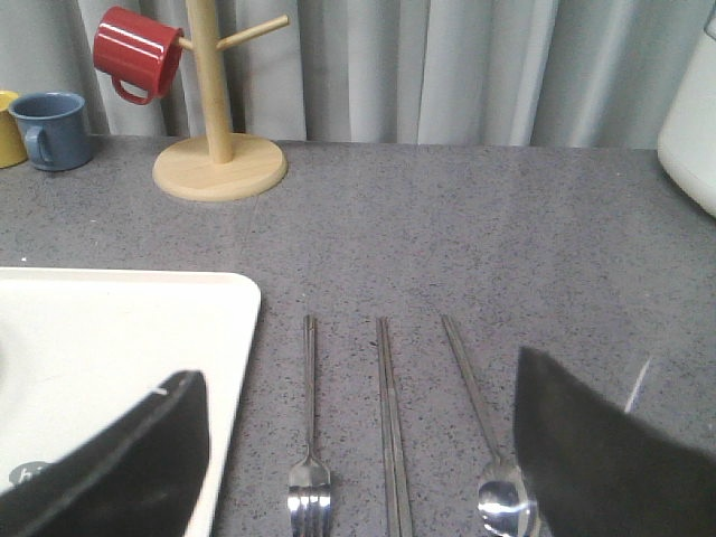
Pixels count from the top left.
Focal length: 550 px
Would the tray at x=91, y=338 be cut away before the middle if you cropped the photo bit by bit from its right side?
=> No
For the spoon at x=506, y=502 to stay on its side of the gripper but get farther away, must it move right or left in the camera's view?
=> Right
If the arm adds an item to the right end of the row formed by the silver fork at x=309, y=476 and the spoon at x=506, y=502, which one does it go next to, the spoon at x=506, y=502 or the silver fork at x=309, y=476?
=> The spoon
